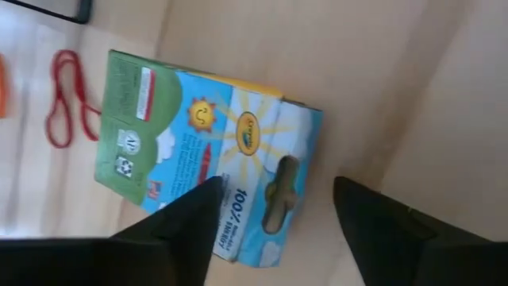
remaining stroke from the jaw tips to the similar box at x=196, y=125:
5 mm
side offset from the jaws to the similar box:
35 mm left
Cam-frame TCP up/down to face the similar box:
up
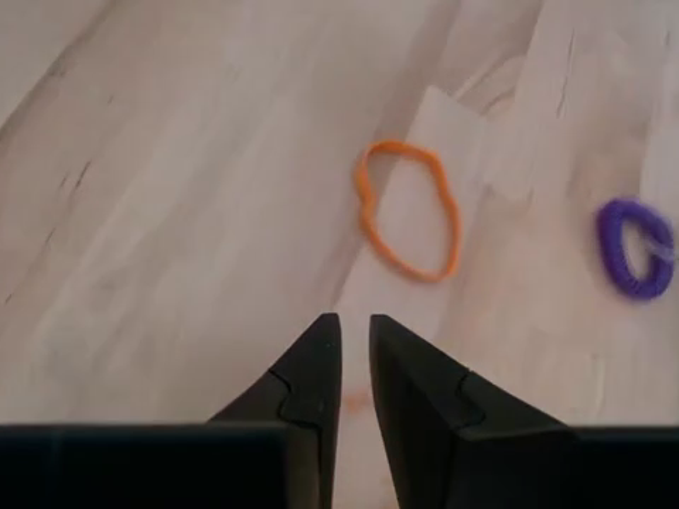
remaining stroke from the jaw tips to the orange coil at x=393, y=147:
117 mm
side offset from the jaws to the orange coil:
25 mm right
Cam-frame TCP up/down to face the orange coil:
up
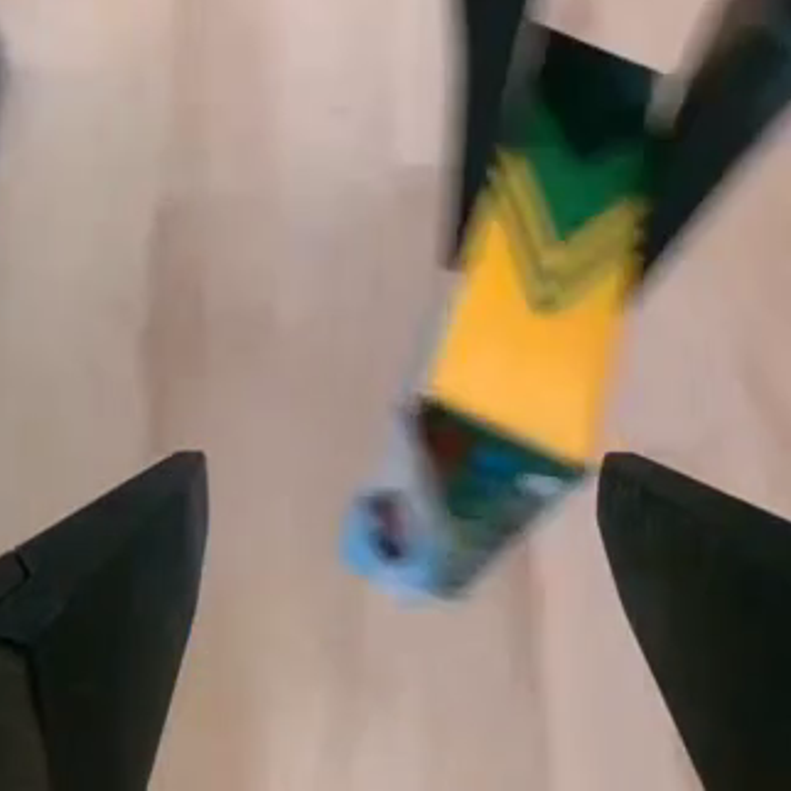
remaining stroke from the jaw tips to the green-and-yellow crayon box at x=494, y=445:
5 mm
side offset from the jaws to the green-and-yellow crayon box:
12 mm right
